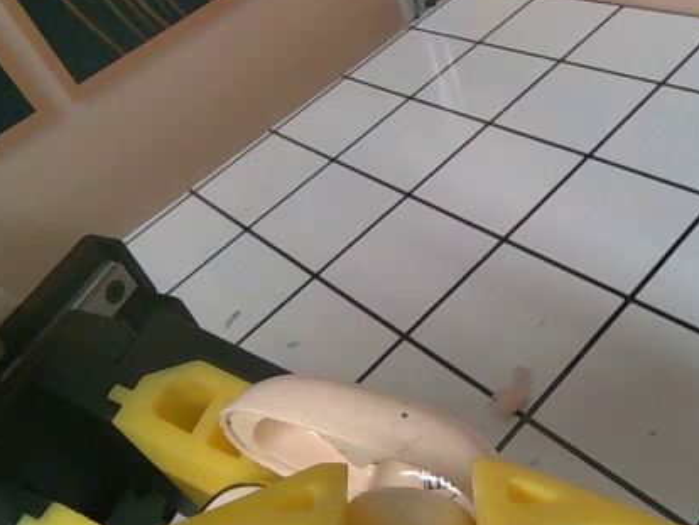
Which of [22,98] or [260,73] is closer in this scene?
[22,98]

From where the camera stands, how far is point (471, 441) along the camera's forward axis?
10.2 centimetres

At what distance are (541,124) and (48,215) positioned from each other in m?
0.462

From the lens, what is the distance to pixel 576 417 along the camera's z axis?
0.352m

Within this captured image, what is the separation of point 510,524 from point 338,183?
20.17 inches

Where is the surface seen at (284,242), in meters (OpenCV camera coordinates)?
(-0.051, -0.016, 0.541)

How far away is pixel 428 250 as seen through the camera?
47.8 cm

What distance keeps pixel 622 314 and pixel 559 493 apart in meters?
0.338

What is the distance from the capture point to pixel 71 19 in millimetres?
600

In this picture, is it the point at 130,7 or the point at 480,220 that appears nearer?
the point at 480,220

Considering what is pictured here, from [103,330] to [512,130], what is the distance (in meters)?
0.445

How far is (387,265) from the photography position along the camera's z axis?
1.581ft

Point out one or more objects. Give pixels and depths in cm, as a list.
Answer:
- tiled table (667, 247): 40.7 cm

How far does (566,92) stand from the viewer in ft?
1.809

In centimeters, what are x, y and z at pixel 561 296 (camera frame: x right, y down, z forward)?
(13.3, 2.1, 41.0)

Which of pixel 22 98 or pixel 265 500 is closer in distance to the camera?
pixel 265 500

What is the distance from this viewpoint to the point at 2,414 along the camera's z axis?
0.150 meters

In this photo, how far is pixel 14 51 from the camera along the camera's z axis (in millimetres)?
583
